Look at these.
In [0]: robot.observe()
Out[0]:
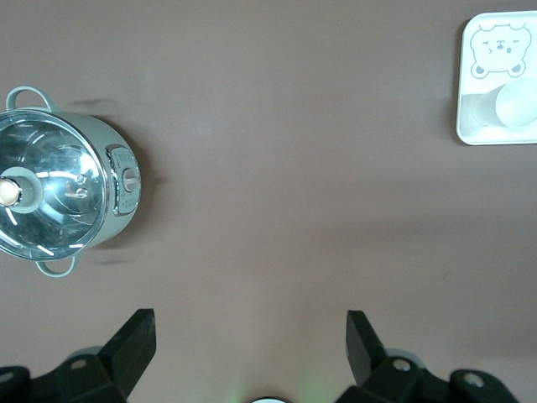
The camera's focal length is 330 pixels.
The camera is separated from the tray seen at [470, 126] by 586 millimetres.
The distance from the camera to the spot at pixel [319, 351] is 684 millimetres.
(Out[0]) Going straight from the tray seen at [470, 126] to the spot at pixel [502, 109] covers 53 millimetres.
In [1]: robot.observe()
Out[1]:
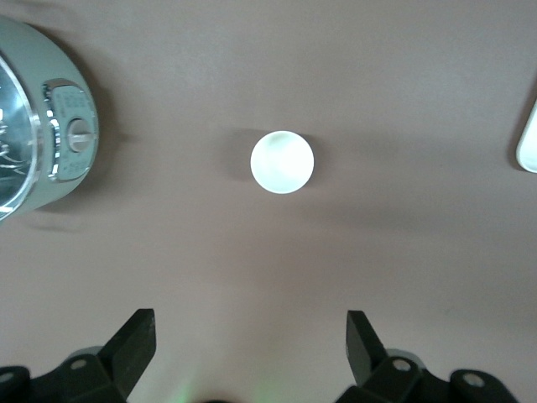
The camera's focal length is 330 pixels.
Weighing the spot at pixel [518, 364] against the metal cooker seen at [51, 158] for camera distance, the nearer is the metal cooker seen at [51, 158].
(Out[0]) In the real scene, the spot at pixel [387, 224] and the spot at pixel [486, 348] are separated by 343 millimetres, point to point.
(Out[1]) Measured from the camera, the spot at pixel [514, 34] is 421 millimetres away.
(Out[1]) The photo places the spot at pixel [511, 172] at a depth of 479 millimetres.
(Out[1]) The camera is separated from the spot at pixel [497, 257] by 522 millimetres.
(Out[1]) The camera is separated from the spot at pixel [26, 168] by 409 millimetres.
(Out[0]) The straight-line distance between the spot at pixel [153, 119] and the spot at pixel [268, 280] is 384 millimetres.
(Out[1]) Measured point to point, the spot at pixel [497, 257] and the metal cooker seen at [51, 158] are 648 millimetres apart.
